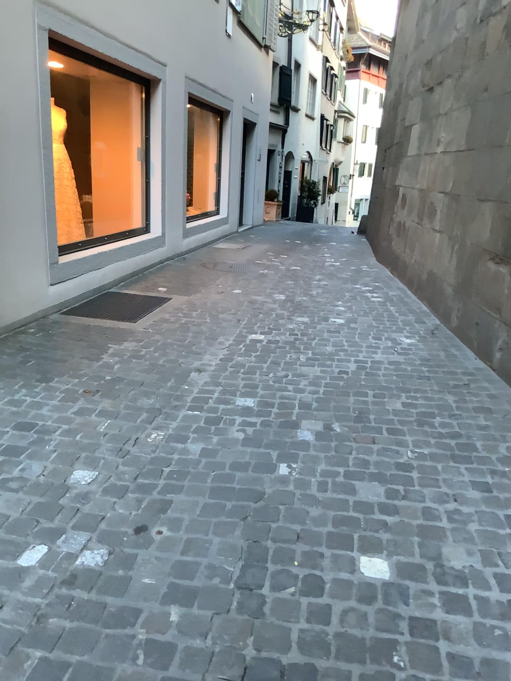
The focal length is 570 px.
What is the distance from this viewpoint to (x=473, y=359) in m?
3.72

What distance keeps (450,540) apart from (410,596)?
333mm

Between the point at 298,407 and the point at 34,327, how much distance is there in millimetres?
2180

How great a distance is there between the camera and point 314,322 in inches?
179

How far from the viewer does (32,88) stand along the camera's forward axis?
388 cm

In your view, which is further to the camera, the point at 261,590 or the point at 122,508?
the point at 122,508

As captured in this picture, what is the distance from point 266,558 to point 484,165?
11.3 ft

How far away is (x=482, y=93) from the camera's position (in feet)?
13.9

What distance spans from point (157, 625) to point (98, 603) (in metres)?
0.20

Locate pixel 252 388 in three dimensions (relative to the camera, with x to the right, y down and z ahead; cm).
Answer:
(-1, 31, 321)

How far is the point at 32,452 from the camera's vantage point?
2422 millimetres

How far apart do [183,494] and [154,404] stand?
2.81 feet

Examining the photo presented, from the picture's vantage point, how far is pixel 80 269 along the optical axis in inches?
190

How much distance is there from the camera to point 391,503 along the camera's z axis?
7.01 feet

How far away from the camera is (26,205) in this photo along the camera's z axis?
12.8 ft

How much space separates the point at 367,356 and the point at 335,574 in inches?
84.2

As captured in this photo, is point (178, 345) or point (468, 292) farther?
point (468, 292)

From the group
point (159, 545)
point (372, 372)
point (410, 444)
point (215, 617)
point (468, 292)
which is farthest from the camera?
point (468, 292)

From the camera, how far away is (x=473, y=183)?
4.28 m

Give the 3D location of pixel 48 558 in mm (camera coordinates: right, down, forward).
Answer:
(-662, 723, 1812)

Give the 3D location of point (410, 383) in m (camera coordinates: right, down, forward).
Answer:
(0.91, 0.29, 3.30)

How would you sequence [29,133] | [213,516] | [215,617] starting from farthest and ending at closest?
[29,133] → [213,516] → [215,617]

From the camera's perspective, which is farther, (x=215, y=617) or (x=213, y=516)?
(x=213, y=516)
